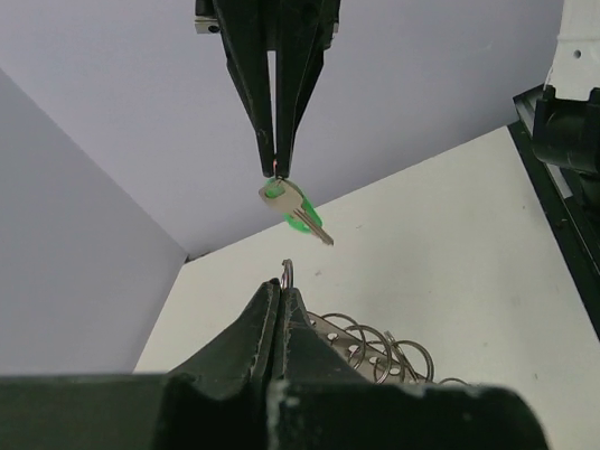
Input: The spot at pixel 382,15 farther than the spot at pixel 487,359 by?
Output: 23.1cm
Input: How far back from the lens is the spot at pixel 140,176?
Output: 90.5cm
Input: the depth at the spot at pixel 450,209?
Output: 61.0cm
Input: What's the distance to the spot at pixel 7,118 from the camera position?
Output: 76.0cm
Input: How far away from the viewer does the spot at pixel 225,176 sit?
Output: 87.5cm
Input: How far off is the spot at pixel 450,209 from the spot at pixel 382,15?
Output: 30.2cm
